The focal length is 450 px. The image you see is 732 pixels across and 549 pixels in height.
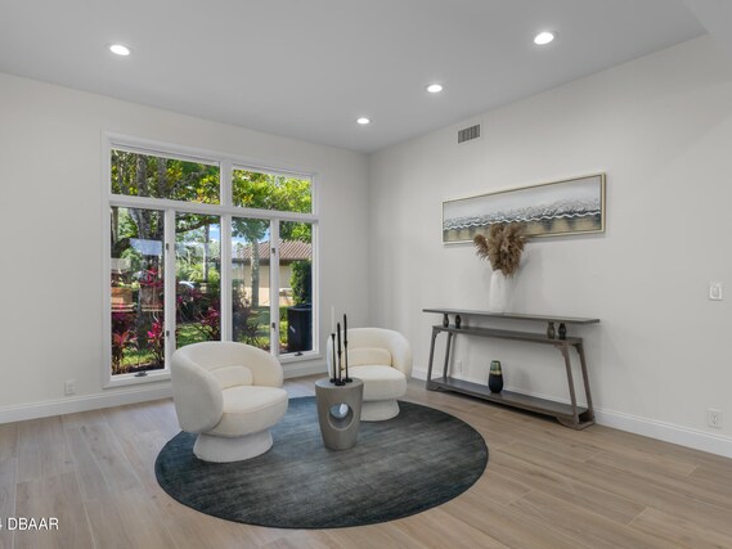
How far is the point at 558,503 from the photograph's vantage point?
2.50 m

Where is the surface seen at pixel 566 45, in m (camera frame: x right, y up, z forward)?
(1.52, 1.74, 3.40)

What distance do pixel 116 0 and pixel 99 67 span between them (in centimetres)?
110

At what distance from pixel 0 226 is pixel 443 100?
4157 mm

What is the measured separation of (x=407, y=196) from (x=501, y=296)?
2.02m

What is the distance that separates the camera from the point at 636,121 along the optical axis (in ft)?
11.9

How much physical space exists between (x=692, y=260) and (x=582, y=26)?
6.17 ft

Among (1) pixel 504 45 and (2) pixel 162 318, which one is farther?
(2) pixel 162 318

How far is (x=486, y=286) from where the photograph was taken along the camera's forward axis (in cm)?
472

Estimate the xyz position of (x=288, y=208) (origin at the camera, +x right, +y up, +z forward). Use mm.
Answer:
(-983, 835, 5705)

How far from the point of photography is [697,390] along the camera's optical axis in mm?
3291

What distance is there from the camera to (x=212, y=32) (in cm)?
321

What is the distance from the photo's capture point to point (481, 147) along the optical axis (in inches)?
190

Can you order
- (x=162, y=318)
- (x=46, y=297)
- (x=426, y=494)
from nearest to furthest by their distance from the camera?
(x=426, y=494) < (x=46, y=297) < (x=162, y=318)

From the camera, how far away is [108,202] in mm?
4383

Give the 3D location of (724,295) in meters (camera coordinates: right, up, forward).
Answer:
(2.54, -0.15, 3.16)

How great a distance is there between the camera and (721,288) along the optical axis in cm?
318

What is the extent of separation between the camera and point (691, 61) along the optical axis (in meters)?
3.32

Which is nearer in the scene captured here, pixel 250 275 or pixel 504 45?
pixel 504 45

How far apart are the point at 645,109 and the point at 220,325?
460 cm

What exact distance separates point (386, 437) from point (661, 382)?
7.16 ft

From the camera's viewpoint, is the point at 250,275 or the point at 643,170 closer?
the point at 643,170

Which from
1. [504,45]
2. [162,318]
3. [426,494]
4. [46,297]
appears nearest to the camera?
[426,494]
